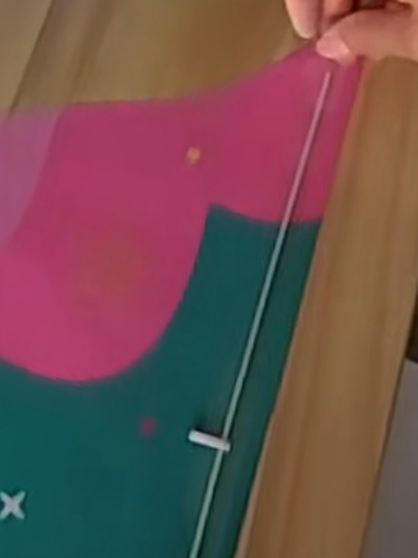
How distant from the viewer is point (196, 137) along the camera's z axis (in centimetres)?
53.1

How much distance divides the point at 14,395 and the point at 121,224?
9.0 cm

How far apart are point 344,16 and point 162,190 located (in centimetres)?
12.3

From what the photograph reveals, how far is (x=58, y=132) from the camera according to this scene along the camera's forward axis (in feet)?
1.701

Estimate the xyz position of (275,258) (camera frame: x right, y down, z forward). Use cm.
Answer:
(3.0, -1.0, 50.9)

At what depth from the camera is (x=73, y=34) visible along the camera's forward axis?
0.560m

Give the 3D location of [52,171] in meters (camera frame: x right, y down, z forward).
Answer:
(-0.073, -0.050, 0.512)

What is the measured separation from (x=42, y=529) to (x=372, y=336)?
0.547 feet

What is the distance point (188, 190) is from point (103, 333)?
7.9cm

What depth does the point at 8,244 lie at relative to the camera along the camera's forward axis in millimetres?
502

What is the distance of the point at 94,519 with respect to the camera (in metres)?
0.478

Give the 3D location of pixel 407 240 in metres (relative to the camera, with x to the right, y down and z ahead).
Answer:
(0.092, -0.019, 0.525)

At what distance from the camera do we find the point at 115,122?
1.734ft

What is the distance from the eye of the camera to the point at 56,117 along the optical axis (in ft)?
1.712

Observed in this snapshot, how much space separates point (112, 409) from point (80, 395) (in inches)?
0.61

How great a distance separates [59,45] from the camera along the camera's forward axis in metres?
0.560

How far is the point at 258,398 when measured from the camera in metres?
0.495

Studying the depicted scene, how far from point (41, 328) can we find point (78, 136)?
94mm
